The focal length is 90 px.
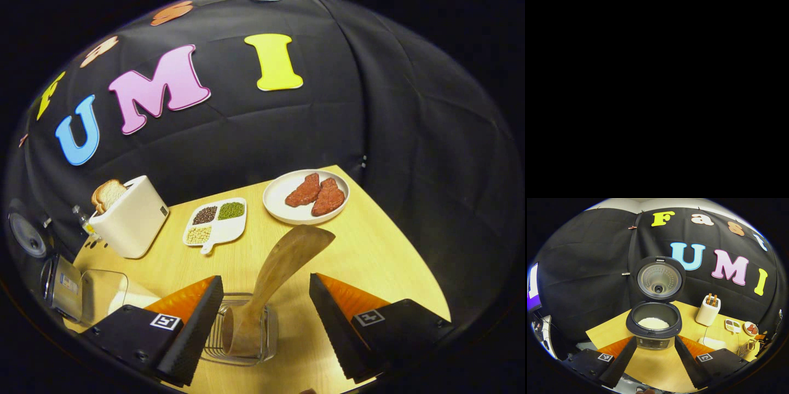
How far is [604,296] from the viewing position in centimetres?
82.1

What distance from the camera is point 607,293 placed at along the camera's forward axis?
846 millimetres

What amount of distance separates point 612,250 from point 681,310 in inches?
37.89

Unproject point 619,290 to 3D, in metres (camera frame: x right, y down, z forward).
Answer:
(-0.462, -0.078, 0.965)

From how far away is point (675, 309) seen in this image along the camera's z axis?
412 mm

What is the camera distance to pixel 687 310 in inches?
27.59

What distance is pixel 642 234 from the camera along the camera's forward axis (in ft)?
2.529

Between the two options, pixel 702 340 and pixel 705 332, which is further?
pixel 705 332

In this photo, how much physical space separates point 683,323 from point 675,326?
0.260 meters

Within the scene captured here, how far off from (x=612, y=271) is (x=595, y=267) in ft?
0.665

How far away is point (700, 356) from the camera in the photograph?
0.201 ft

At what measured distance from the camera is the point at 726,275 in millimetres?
563

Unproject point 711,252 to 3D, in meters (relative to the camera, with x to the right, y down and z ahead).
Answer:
(0.469, -0.437, 0.560)

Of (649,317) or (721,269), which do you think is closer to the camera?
(649,317)

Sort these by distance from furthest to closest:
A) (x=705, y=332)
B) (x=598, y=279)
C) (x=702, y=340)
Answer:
1. (x=598, y=279)
2. (x=705, y=332)
3. (x=702, y=340)

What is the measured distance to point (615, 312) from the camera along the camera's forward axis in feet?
3.272

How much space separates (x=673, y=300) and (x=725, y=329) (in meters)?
0.477

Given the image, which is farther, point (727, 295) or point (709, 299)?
point (727, 295)

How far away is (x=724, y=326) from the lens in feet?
1.554

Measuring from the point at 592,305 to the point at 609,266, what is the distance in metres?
0.502

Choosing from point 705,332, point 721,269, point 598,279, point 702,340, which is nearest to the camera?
point 702,340

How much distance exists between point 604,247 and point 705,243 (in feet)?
3.130

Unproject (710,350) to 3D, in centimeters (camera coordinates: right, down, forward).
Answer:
(6.8, 7.8, 7.5)
